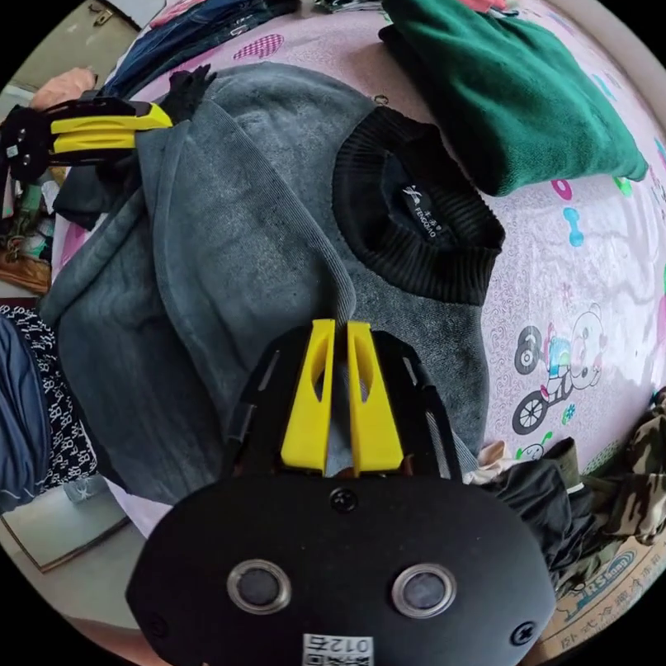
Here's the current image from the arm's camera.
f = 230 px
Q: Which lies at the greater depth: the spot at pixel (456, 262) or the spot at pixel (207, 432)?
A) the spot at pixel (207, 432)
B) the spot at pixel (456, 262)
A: A)
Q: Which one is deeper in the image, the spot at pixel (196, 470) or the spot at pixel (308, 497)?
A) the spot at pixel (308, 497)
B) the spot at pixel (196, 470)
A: B)
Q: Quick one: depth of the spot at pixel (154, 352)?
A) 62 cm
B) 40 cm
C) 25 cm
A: C)
